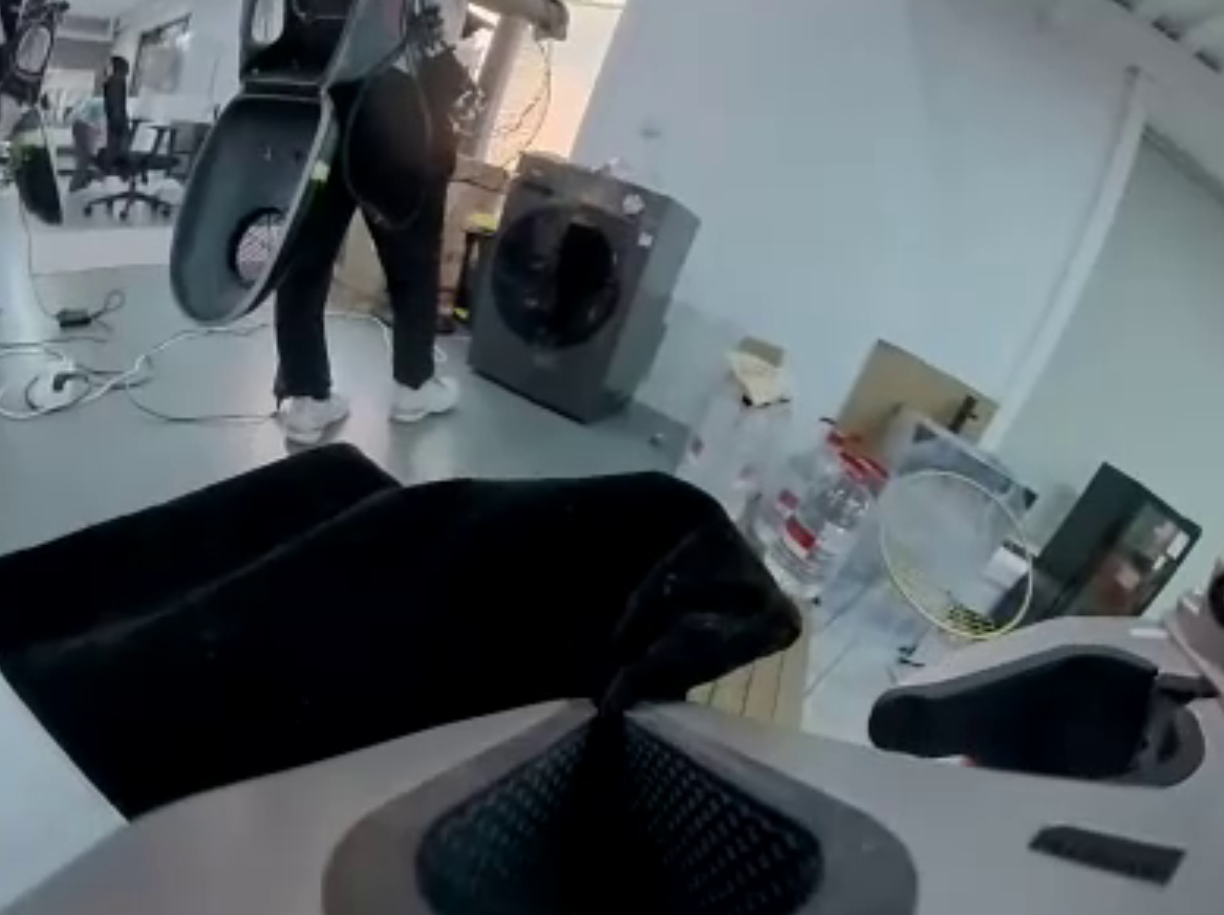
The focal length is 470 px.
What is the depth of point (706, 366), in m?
2.087
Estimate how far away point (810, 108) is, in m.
1.712
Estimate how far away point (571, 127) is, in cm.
235.0
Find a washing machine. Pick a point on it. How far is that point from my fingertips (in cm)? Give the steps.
Where the fingertips would meet: at (648, 681), depth ≈ 11.0 cm
Washing machine: at (583, 262), depth ≈ 154.1 cm
Forward = object depth − fingertip depth = 154.1 − 11.0 = 143.1 cm
Right of the fingertips ≈ -11.6 cm
Down from the fingertips ≈ -74.2 cm
Straight-line distance = √(forward² + right² + down²) = √(143.1² + (-11.6)² + (-74.2)²) = 161.6 cm
